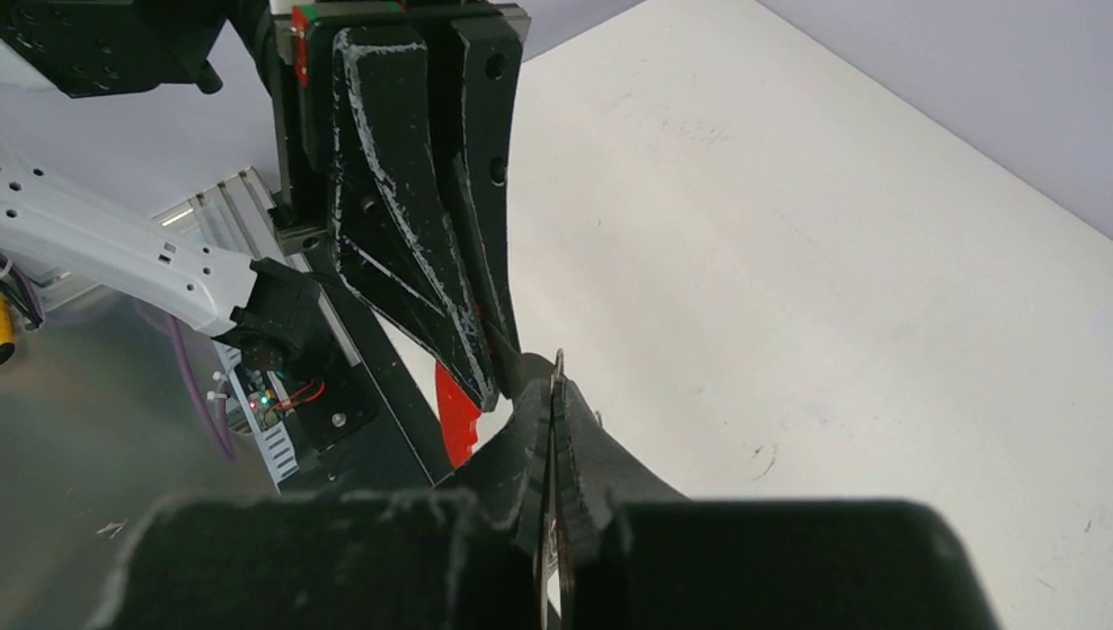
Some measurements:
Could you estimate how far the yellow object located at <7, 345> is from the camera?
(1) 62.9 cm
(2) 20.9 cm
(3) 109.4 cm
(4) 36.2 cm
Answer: 1
